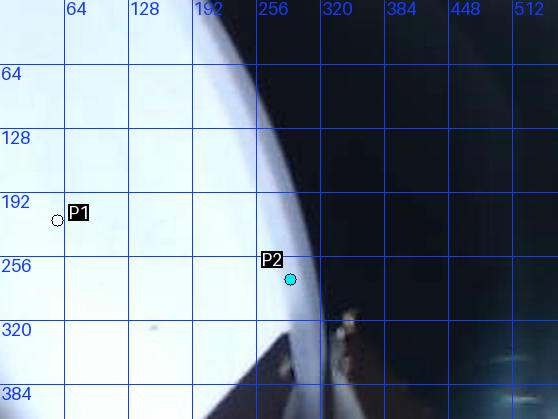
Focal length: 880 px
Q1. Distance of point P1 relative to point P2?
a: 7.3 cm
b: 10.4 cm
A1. a

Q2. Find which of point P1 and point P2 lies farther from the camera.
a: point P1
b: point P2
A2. a

